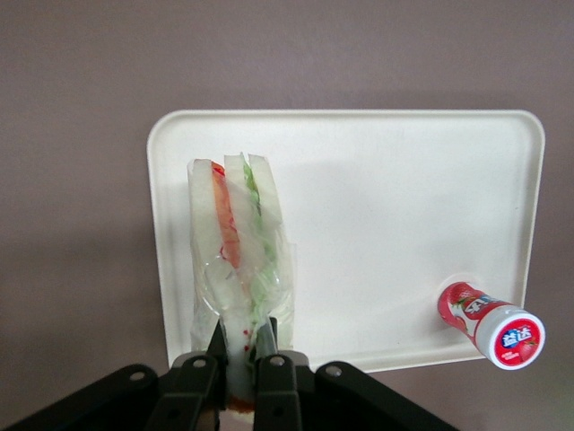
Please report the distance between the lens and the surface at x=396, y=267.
Around 0.361 meters

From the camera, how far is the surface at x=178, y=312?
Around 0.333 meters

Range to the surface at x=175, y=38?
Around 0.289 meters

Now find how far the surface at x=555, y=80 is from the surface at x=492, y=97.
Around 0.068 meters

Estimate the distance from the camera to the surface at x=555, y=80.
Around 0.346 meters

